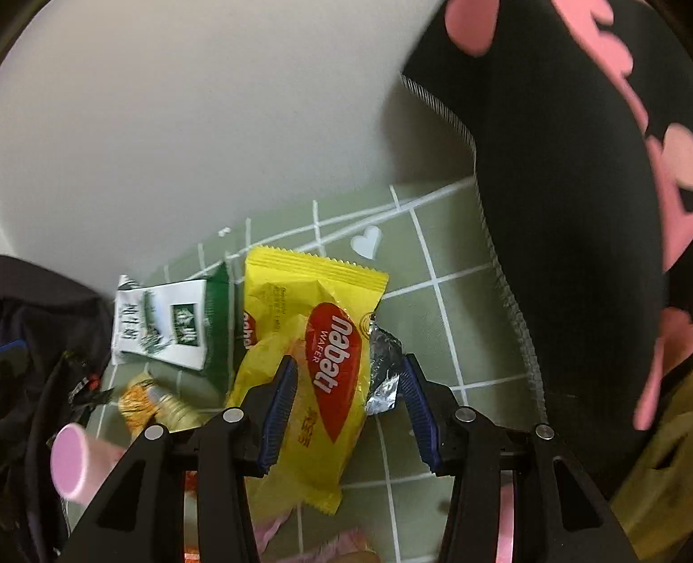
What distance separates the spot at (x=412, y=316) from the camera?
117 millimetres
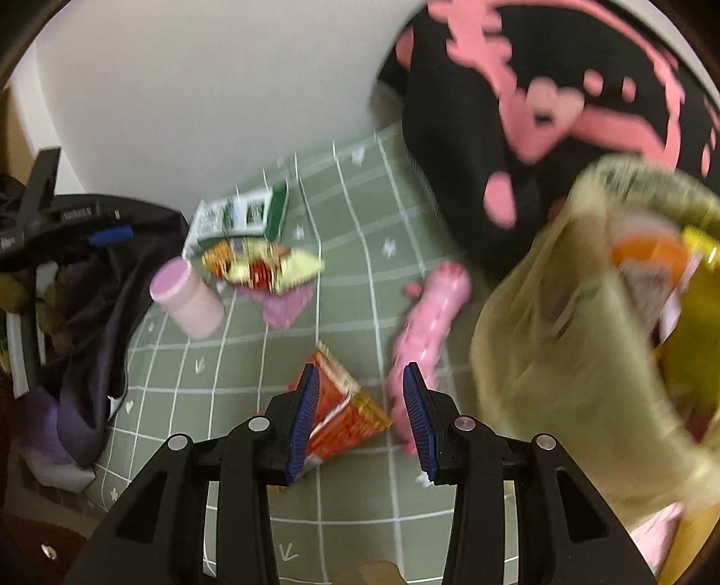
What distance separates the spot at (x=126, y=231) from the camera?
232 millimetres
